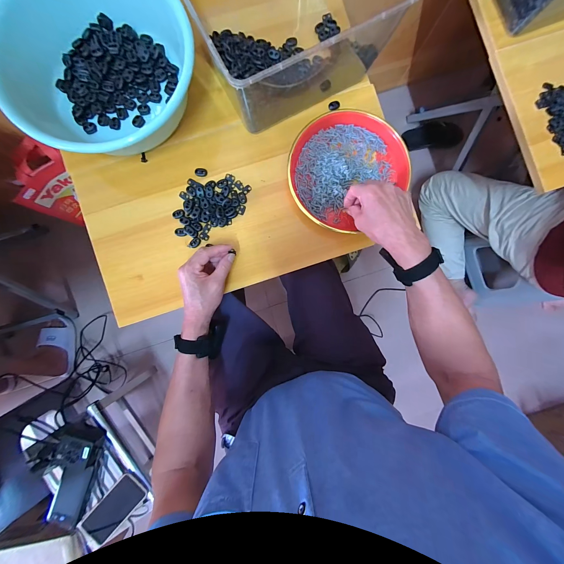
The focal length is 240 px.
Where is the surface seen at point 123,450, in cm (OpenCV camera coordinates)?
(-41.6, 44.1, 62.7)

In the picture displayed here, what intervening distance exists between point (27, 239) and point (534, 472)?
127.2 cm

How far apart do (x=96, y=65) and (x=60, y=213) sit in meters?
0.509

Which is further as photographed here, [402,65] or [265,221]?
[402,65]

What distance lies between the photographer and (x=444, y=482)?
0.697 ft

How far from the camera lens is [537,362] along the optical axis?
92.5 cm

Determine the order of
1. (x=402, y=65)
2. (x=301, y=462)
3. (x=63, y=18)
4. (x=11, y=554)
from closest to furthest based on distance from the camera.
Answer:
(x=301, y=462) → (x=63, y=18) → (x=11, y=554) → (x=402, y=65)

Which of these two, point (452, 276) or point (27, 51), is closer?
point (27, 51)

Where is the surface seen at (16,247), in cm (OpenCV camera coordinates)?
(-86.8, -11.2, 78.4)

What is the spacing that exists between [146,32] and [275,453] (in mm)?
706

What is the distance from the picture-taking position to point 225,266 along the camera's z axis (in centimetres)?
40.6

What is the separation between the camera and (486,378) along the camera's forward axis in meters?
0.315

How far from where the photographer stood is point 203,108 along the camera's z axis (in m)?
0.455

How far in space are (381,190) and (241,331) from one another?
1.192 ft

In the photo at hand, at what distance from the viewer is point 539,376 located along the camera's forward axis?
3.017 ft

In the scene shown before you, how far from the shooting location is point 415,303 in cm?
36.7

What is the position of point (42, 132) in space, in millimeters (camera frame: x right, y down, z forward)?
(-371, -232, 371)

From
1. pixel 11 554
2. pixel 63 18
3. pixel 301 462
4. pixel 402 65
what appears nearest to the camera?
pixel 301 462

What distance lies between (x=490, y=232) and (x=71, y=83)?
1.009 meters

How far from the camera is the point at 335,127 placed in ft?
1.484

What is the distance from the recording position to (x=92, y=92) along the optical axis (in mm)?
429

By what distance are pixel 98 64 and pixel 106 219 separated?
0.880ft

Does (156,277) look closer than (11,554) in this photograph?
Yes
